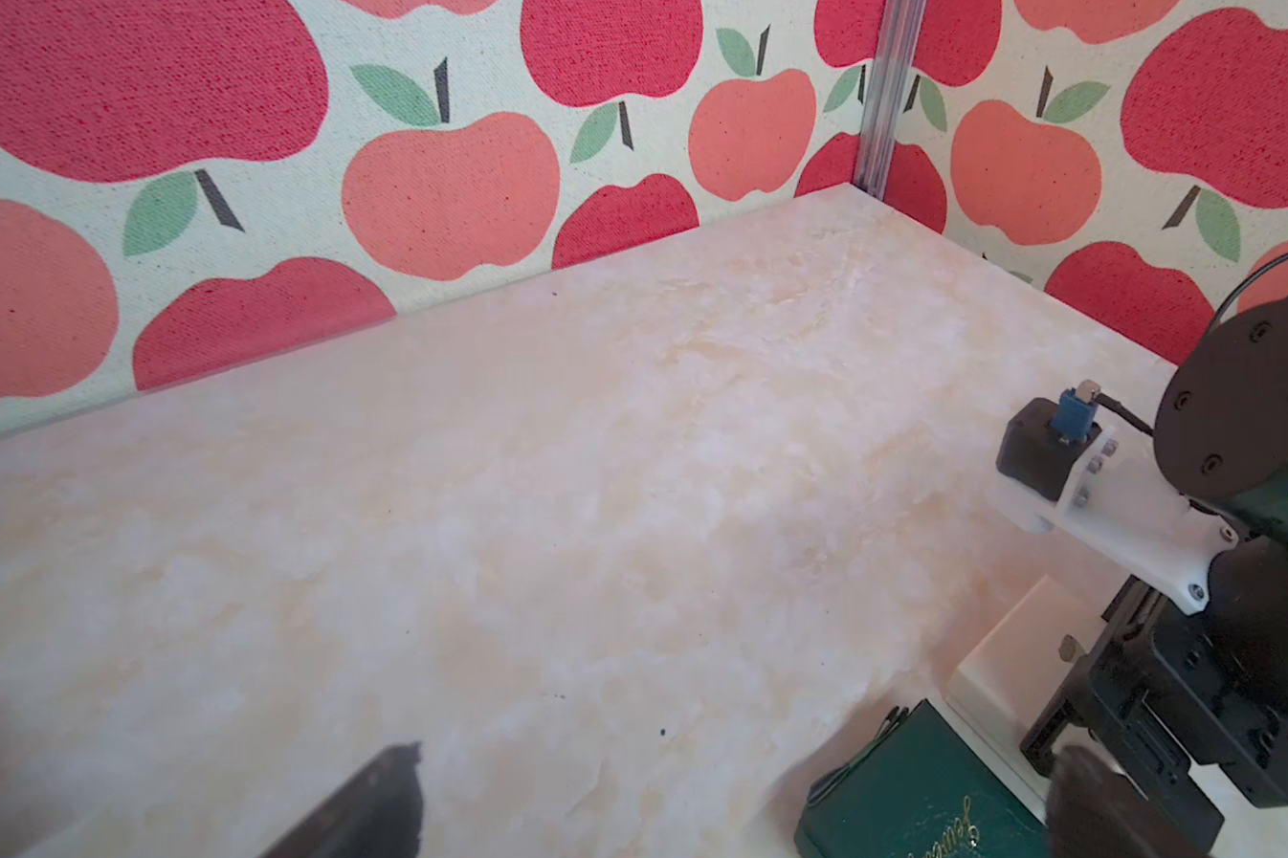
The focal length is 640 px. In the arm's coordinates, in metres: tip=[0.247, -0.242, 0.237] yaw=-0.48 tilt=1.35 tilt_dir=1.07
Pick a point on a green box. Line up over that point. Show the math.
Green box: pixel (925, 848)
Where the gripper would land: below the image
Gap right in the image ≈ 0.094 m
Gap up in the image ≈ 0.052 m
Image right, in the arm's axes = (cos(yaw), sin(yaw)) = (cos(-0.48), sin(-0.48)) = (0.887, -0.462)
Image up, in the arm's axes = (-sin(yaw), cos(yaw)) = (0.462, 0.887)
Move = gap right × image right + gap up × image up = 0.094 × (0.887, -0.462) + 0.052 × (0.462, 0.887) = (0.107, 0.003) m
Goal = tip + move = (0.247, -0.242) + (0.107, 0.003) = (0.354, -0.239) m
Length of the move = √(0.107² + 0.003²) = 0.107 m
Lined up before the move (within 0.02 m)? 0.107 ≥ 0.02, so no
